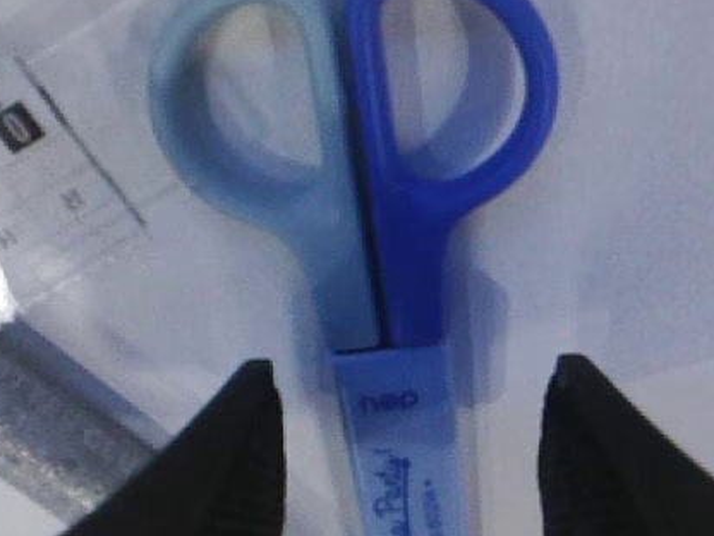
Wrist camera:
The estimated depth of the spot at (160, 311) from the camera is thirteen centimetres.
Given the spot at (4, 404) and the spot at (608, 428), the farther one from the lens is the spot at (4, 404).
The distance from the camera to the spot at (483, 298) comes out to thirteen centimetres.
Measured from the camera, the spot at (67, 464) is thirteen centimetres away.
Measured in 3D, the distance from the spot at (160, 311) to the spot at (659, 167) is eight centimetres.
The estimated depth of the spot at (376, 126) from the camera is eleven centimetres.
